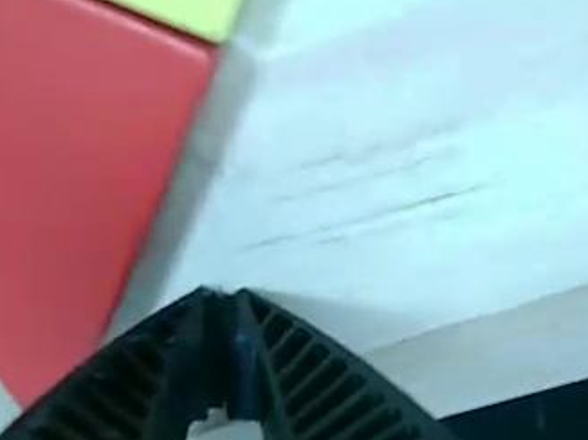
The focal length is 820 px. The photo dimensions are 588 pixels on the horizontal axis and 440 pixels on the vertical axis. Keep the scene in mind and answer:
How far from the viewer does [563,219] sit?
11.9 cm

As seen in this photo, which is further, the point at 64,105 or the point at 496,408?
the point at 496,408

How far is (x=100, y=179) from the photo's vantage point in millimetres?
116

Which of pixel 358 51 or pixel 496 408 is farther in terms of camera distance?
pixel 496 408

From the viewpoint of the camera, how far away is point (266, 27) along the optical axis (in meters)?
0.109

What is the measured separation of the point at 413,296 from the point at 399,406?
0.090 ft

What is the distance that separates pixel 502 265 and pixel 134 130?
0.189 feet

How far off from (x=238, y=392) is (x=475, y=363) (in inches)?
1.47

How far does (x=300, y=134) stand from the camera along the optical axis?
0.116 m

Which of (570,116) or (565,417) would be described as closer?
(570,116)

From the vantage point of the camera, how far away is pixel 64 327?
0.421 ft

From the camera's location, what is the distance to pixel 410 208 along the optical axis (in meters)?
0.120

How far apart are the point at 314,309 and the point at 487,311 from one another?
27 mm

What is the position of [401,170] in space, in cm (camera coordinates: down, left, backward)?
(-0.7, -1.5, -11.7)

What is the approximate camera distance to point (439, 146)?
115 mm

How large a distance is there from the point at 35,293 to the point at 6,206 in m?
0.015

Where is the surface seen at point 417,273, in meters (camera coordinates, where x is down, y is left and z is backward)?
(0.008, -0.019, -0.124)

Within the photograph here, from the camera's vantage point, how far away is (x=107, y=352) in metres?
0.111

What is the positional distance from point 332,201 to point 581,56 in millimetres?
39

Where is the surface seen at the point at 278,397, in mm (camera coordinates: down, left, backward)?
(23, 2, -105)

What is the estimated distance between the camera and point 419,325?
129mm
